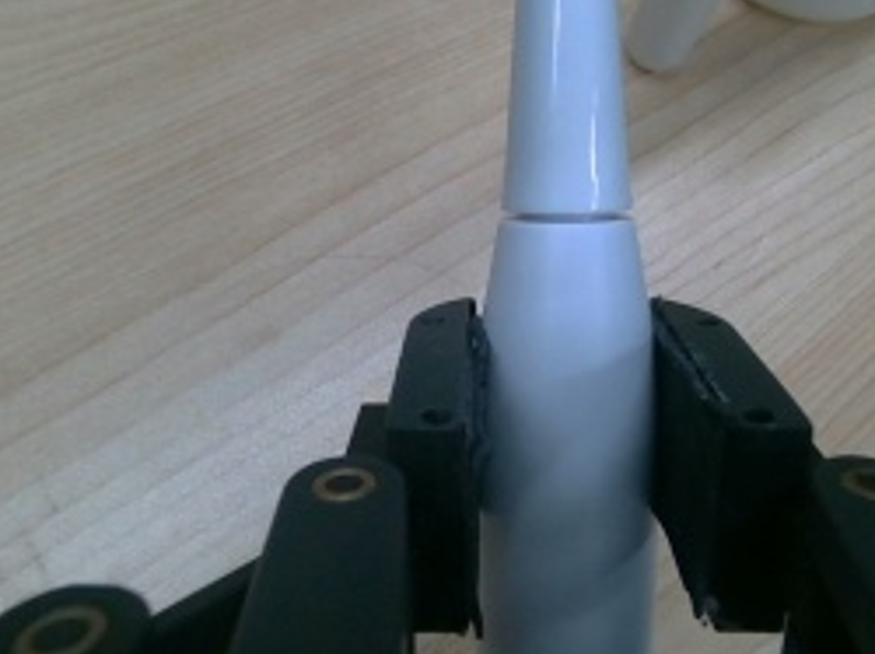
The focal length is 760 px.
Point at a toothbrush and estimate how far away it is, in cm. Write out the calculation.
Pixel: (568, 522)
Edges: (484, 321), (649, 321)
Size in pixels = 649 − 484 = 165 px
Real size ≈ 2.1 cm
Distance from the camera = focal length × real size ÷ size in pixels = 760 × 2.1 ÷ 165 = 9.7 cm
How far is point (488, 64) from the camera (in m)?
0.203
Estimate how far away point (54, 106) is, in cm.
19.1
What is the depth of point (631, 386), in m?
0.093
